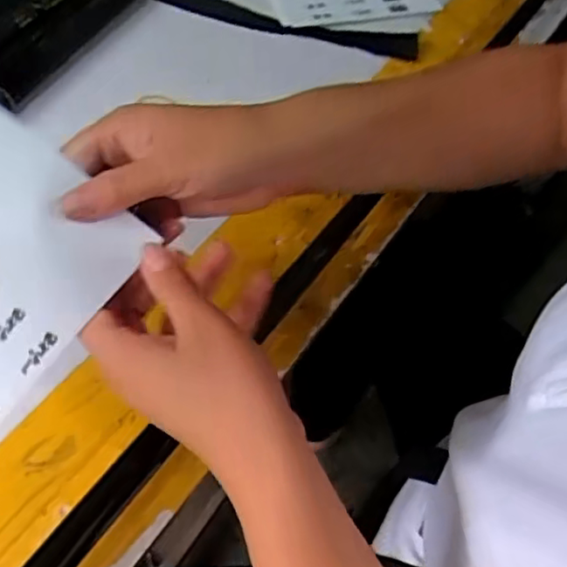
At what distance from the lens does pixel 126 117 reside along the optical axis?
31.9cm

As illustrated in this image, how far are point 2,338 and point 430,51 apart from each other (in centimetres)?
49.4

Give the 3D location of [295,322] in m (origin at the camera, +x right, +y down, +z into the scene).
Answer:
(0.008, 0.028, 0.438)

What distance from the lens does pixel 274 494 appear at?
25.9 centimetres

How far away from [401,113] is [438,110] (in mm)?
29

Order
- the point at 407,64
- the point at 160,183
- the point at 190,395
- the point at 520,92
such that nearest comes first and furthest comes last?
the point at 190,395 → the point at 160,183 → the point at 520,92 → the point at 407,64

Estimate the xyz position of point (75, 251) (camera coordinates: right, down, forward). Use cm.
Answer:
(-10.3, -1.6, 30.3)

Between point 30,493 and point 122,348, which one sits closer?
point 122,348

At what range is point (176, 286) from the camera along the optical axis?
283mm

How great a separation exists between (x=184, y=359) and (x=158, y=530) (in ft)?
0.48

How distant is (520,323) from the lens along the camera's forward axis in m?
1.17

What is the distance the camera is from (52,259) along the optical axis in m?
0.30

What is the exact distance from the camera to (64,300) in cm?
29.1

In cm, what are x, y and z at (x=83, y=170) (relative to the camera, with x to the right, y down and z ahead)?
(-10.4, -5.8, 31.8)

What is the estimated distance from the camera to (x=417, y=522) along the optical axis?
0.43 meters

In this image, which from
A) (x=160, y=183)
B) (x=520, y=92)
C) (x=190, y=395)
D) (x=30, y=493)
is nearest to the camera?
(x=190, y=395)

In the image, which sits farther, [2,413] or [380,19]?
[380,19]

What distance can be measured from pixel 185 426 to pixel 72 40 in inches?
17.01

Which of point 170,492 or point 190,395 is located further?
point 170,492

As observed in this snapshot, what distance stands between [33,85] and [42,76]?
1.3cm

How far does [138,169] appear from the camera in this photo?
0.31 meters

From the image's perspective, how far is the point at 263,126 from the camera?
0.33 meters

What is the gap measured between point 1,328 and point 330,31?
0.46 meters
